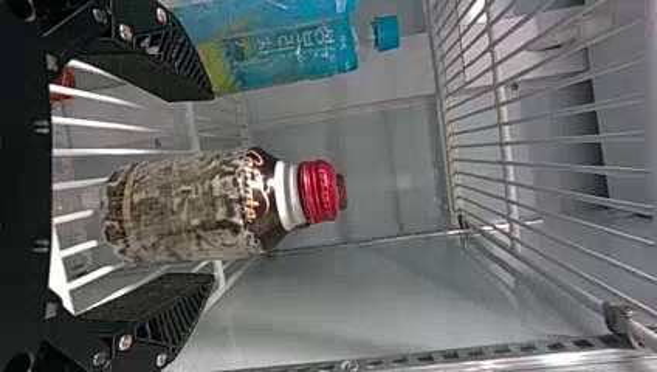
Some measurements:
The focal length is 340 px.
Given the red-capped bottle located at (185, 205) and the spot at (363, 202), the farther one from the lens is the spot at (363, 202).
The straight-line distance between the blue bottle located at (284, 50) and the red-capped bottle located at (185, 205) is 0.192 m.
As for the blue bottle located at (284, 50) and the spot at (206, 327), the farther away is the blue bottle located at (284, 50).
